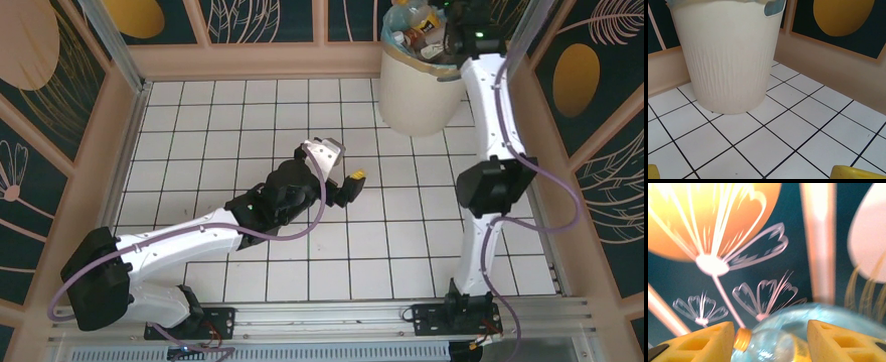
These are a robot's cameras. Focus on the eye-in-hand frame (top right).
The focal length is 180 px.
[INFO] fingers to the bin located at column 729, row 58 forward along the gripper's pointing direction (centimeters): 31.1
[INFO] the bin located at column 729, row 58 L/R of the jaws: left
